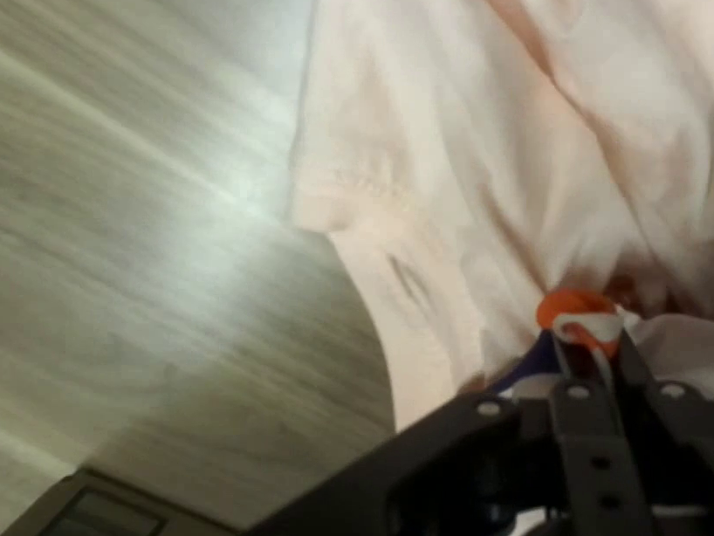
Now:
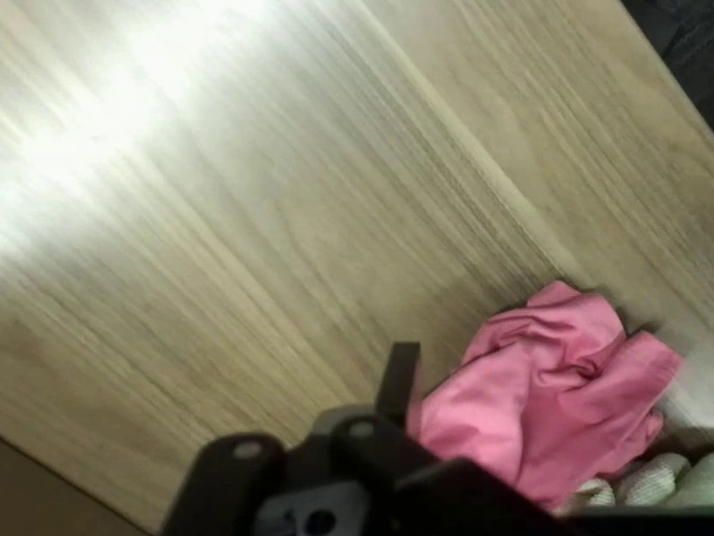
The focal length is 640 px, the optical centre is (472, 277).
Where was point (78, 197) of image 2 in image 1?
[306, 253]
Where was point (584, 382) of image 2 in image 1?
out of view
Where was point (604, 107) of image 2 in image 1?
out of view
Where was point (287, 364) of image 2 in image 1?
hidden
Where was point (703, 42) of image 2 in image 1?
out of view
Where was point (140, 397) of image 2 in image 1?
hidden
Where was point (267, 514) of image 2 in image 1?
on the gripper
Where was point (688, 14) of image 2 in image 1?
out of view
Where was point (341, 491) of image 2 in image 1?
on the gripper
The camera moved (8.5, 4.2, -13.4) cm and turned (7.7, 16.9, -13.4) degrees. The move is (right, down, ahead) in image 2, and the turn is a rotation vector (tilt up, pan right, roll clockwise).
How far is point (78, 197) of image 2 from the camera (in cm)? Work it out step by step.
In image 1: (306, 253)
Lens distortion: small
Without the rotation = (306, 253) rotated by (-7.7, -16.9, 13.4) degrees = (84, 274)
Parallax in y = 274 - 197 = 77 px
Pixels from centre = 274 - 277 = -3 px
Depth = (focal length · move down - pixels from centre · move ahead) / parallax = (640 · 4.2 - (-3) · (-13.4)) / 77 = (2688 - 40.2) / 77 = 2647.8 / 77 = 34.4 cm
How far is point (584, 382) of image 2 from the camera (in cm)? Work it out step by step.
In image 1: out of view, so can't triangulate
Depth ≈ 38.6 cm
